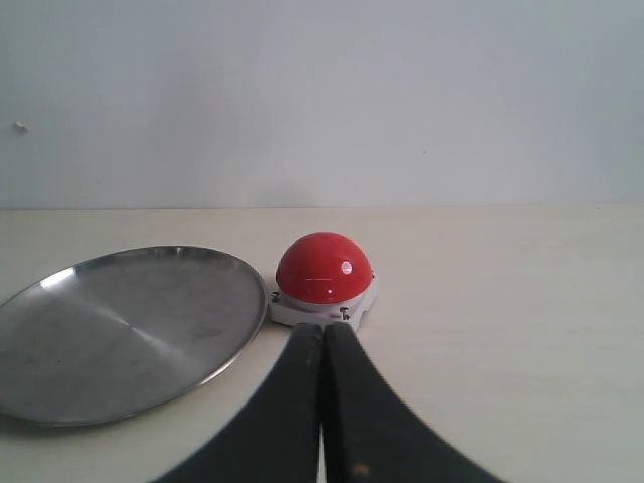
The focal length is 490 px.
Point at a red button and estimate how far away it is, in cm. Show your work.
Pixel: (323, 269)
Edge pixels: (278, 268), (371, 268)
Apparent size = 371 - 278 = 93 px
True size ≈ 8.9 cm
Distance from the camera = focal length × true size / apparent size = 490 × 8.9 / 93 = 46.9 cm
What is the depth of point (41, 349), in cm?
45.5
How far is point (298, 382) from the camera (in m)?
0.088
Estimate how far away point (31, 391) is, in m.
0.407
